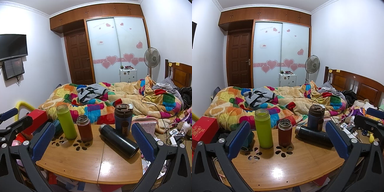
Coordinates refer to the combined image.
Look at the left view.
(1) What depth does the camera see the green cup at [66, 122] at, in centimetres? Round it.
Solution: 39 centimetres.
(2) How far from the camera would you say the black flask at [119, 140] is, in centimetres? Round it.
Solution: 33 centimetres.
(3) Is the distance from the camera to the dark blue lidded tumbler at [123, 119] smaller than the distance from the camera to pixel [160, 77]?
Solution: Yes.
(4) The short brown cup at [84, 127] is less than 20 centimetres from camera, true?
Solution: No.
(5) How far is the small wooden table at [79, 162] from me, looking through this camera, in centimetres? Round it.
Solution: 30 centimetres.
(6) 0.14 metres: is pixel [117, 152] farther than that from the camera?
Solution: Yes.
